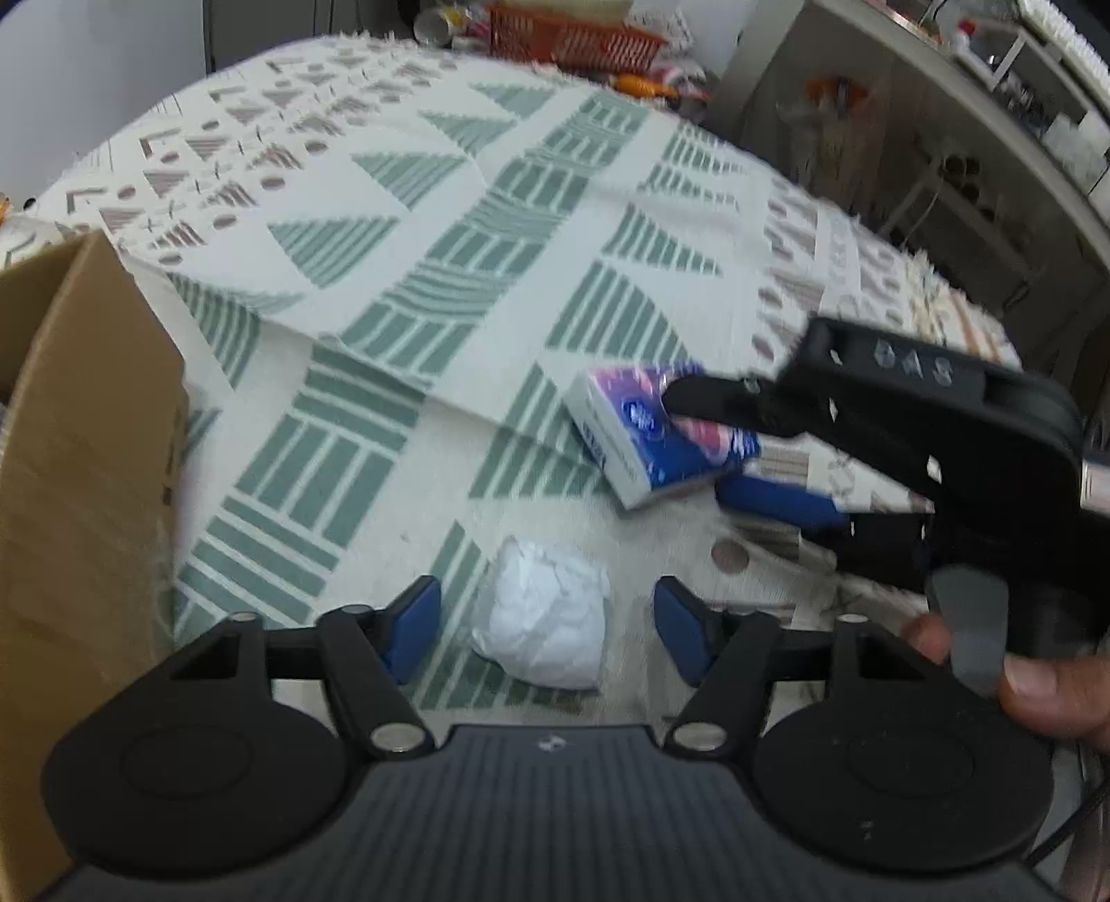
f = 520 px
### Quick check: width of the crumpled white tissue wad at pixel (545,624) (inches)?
~1.6 in

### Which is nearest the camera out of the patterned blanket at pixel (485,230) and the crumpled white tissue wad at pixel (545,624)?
The crumpled white tissue wad

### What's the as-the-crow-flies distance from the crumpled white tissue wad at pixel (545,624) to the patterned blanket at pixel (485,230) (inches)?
~8.4 in

